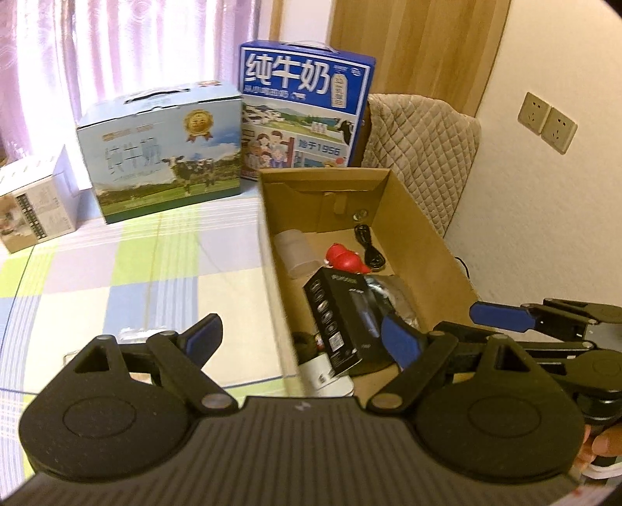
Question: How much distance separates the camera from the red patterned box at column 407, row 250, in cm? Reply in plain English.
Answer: The camera can't see the red patterned box from here.

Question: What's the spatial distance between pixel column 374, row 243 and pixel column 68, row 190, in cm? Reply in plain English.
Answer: Pixel column 374, row 243 and pixel column 68, row 190 sit about 58.9 centimeters from each other.

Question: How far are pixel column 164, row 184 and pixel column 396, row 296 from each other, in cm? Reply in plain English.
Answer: The distance of pixel column 164, row 184 from pixel column 396, row 296 is about 41.4 centimeters.

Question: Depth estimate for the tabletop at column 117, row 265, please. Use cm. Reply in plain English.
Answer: Measured from the camera, the tabletop at column 117, row 265 is 40.0 centimeters away.

